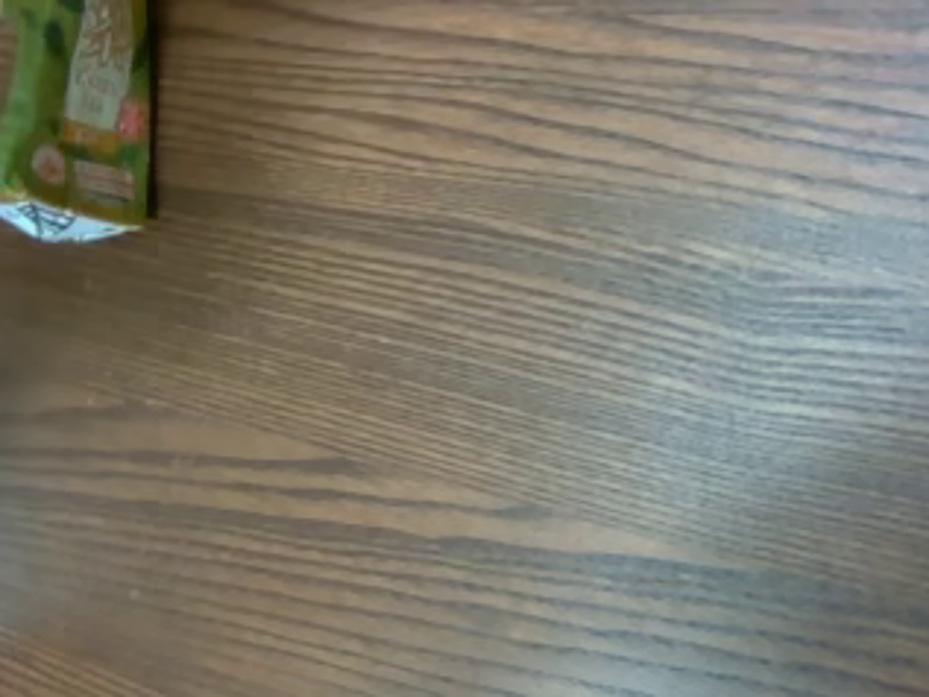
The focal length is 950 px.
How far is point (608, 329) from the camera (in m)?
0.314
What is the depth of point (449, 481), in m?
0.343
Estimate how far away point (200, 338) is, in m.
0.383
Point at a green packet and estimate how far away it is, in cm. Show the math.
Pixel: (71, 147)
Edges: (6, 91), (147, 94)
Size in pixels = sqrt((147 - 6)^2 + (94 - 91)^2) = 141 px
Real size ≈ 5.3 cm
Distance = focal length * real size / size in pixels = 950 * 5.3 / 141 = 35.7 cm
